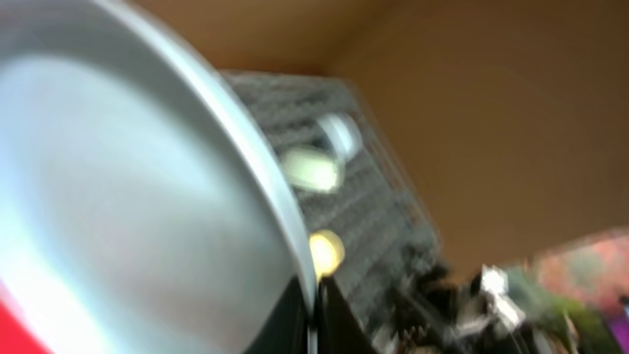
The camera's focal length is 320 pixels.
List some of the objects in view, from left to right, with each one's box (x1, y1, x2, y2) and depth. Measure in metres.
1. pale green object: [281, 147, 344, 193], 0.515 m
2. yellow ball: [310, 230, 345, 279], 0.445 m

